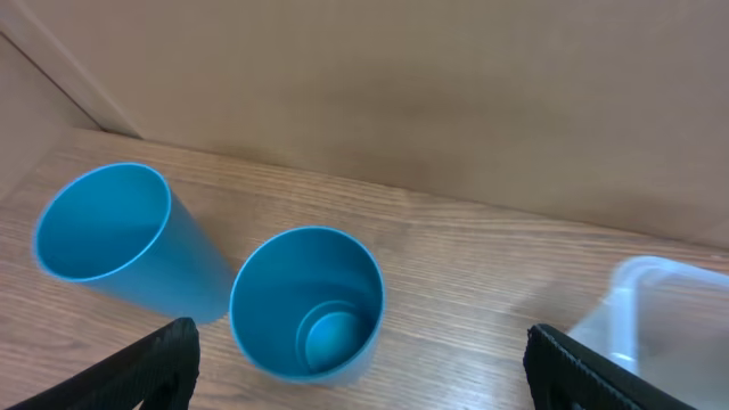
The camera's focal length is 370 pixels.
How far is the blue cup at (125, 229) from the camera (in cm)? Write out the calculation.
Physical span: about 15.0 cm
Endpoints: (49, 204), (228, 264)
Apparent span = sqrt((228 - 49)^2 + (264 - 204)^2) = 189 px
Depth = focal length * physical span / apparent span = 370 * 15.0 / 189 = 29.4 cm
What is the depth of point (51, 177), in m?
0.49
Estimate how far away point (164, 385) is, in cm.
8.0
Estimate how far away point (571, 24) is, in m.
0.23
